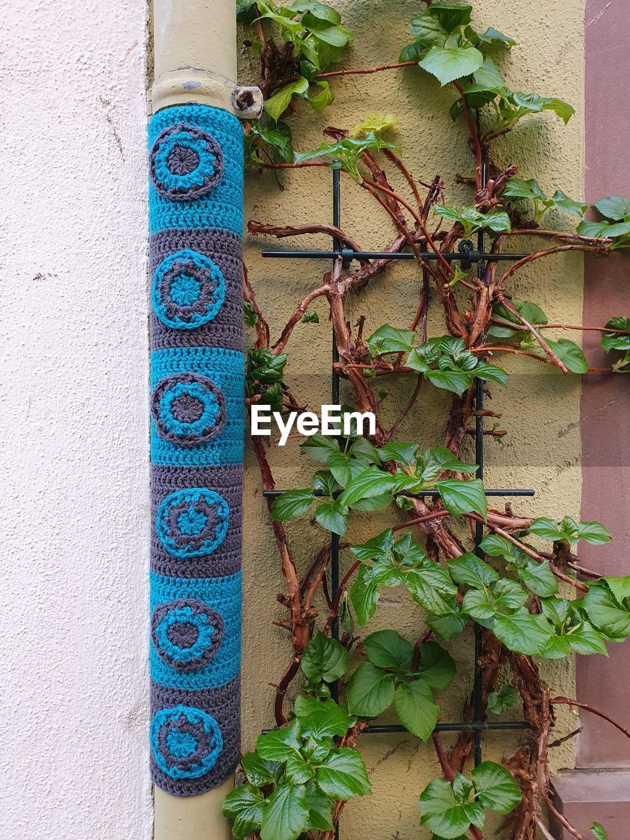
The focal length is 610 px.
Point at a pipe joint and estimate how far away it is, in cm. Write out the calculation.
Position in the image: (204, 92)
Edges: (153, 86), (262, 100)
Apparent size = sqrt((262 - 153)^2 + (100 - 86)^2) = 110 px
True size ≈ 12.5 cm
Distance = focal length * true size / apparent size = 610 * 12.5 / 110 = 69.3 cm
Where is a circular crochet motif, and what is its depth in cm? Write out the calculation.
Position in the image: (188, 290)
Edges: (179, 329), (195, 252)
Apparent size = sqrt((195 - 179)^2 + (329 - 252)^2) = 79 px
True size ≈ 8.7 cm
Distance = focal length * true size / apparent size = 610 * 8.7 / 79 = 67.2 cm
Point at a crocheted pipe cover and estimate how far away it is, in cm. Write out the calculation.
Position in the image: (194, 443)
Edges: (194, 791), (199, 105)
Apparent size = sqrt((199 - 194)^2 + (791 - 105)^2) = 686 px
True size ≈ 77.0 cm
Distance = focal length * true size / apparent size = 610 * 77.0 / 686 = 68.5 cm
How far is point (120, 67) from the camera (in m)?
0.792
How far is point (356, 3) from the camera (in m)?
0.806
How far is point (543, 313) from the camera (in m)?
0.822
